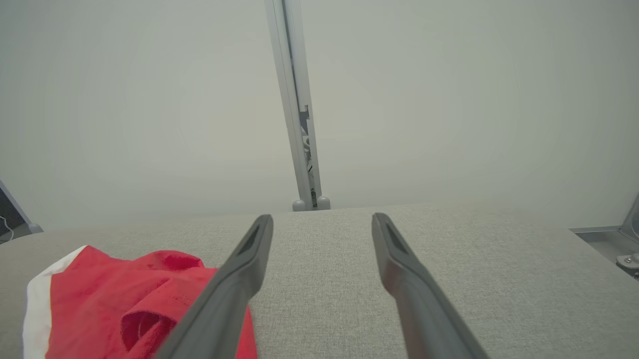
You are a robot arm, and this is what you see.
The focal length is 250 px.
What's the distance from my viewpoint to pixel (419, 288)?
72 mm
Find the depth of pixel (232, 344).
66 mm
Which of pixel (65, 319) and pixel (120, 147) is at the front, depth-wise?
pixel (65, 319)
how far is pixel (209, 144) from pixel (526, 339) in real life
721 mm
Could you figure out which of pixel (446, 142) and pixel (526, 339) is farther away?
pixel (446, 142)
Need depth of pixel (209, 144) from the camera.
671 mm
